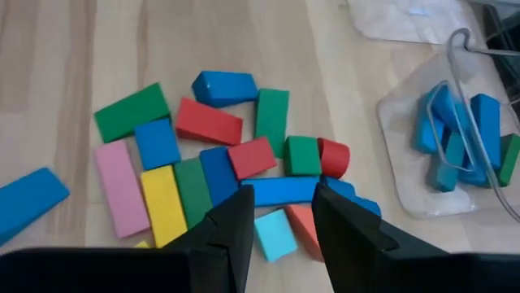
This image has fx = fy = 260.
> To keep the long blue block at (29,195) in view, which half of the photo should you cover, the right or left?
Right
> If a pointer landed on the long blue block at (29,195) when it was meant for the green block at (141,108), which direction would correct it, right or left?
Right
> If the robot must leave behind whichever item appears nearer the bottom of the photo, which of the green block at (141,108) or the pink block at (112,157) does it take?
The green block
